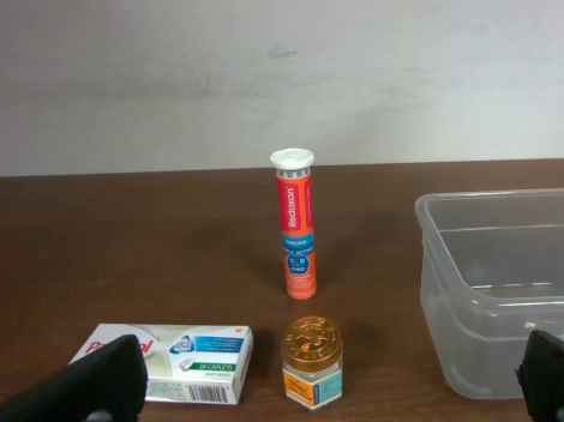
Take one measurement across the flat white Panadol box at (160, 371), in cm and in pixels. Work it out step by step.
Actual size ≈ 5.4 cm
Edge pixels: (160, 402), (161, 325)
Size in the image = √((161 - 160)² + (402 - 325)²) = 77 px
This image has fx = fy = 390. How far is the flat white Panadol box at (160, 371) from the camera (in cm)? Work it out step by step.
Distance from the camera = focal length · actual size / size in the image = 390 · 5.4 / 77 = 27.4 cm
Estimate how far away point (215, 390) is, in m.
0.25
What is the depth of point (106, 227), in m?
0.47
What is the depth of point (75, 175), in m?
0.60
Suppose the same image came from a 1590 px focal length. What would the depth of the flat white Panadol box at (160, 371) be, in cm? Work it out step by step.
Distance from the camera = focal length · actual size / size in the image = 1590 · 5.4 / 77 = 111.5 cm
